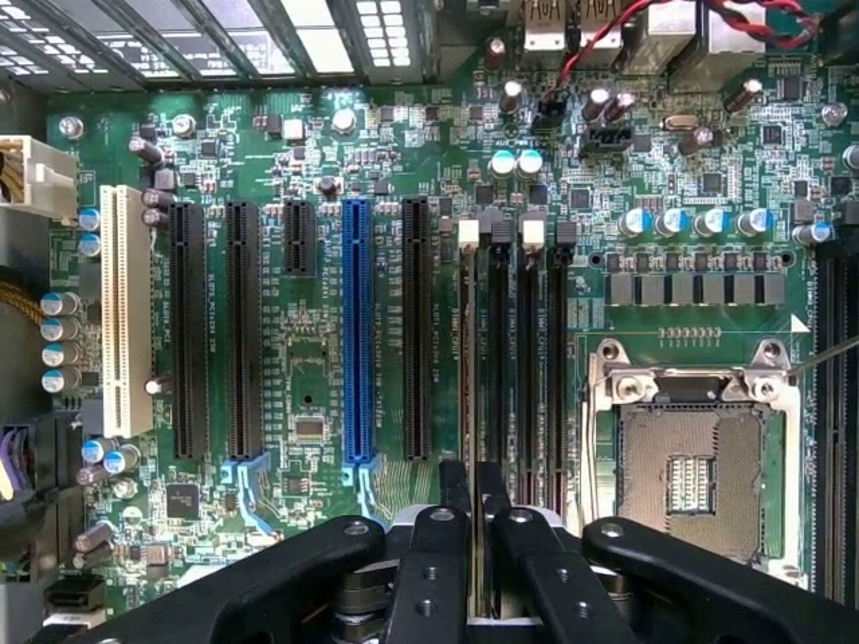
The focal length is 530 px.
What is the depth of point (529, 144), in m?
0.187
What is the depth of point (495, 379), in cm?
18.5
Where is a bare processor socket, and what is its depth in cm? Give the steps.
Position in the image: (691, 468)
Edge pixels: (583, 458), (799, 458)
Apparent size = 799 - 583 = 216 px
Real size ≈ 7.6 cm
Distance = focal length × real size / apparent size = 530 × 7.6 / 216 = 18.6 cm
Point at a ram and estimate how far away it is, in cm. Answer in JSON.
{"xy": [466, 350], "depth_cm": 18.5}
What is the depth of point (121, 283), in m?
0.178
